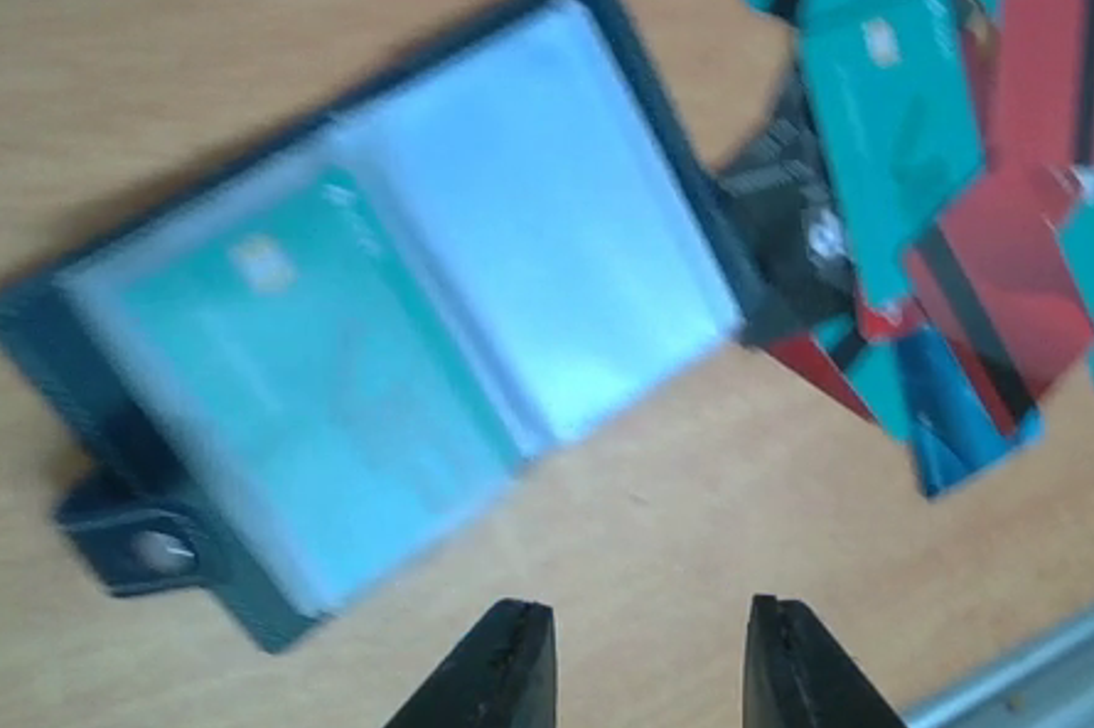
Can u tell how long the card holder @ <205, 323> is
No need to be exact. Around 0.17 m.
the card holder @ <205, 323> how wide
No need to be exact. Around 0.10 m.
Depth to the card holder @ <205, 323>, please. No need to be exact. Around 0.20 m.
